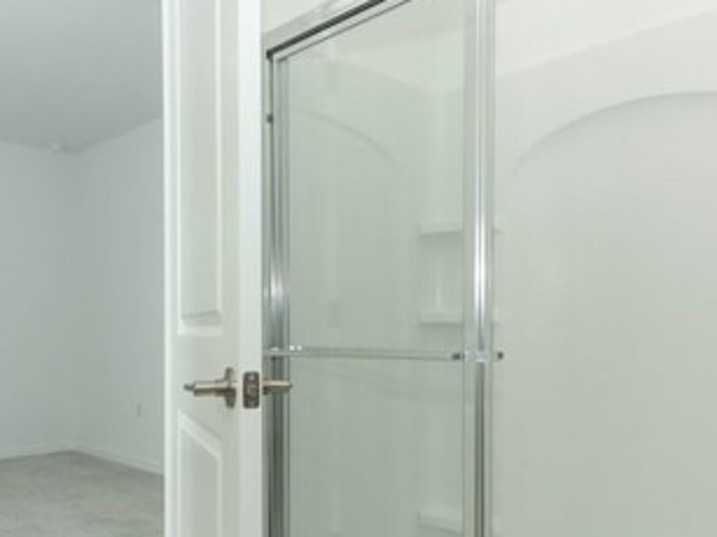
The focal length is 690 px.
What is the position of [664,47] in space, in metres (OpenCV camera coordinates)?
(0.89, -0.64, 2.08)

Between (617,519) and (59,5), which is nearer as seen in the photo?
(617,519)

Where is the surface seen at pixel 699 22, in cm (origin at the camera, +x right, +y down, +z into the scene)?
(96, -68, 201)

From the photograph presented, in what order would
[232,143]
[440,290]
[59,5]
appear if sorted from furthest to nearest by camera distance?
[59,5] > [440,290] > [232,143]

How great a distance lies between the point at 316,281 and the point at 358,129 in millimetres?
505

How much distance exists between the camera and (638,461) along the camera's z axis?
2.09 metres

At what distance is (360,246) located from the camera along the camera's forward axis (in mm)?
2231

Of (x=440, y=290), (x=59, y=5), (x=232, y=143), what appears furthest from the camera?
(x=59, y=5)

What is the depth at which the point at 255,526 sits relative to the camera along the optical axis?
3.67ft

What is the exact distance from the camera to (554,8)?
2341 mm

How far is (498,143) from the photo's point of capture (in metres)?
2.42

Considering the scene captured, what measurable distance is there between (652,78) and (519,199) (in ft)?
1.75

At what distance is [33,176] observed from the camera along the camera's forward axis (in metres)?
5.73

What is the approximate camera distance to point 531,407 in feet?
7.62

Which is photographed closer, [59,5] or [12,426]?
[59,5]

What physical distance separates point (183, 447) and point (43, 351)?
4497 millimetres

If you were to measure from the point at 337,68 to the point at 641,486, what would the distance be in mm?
1594

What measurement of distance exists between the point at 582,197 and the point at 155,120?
3664mm

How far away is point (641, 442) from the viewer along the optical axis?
209 centimetres

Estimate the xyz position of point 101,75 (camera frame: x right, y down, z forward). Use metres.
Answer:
(-1.51, -1.12, 4.23)

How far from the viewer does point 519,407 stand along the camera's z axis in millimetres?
2336

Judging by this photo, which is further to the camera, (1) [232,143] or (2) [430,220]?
(2) [430,220]

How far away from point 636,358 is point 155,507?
2991mm
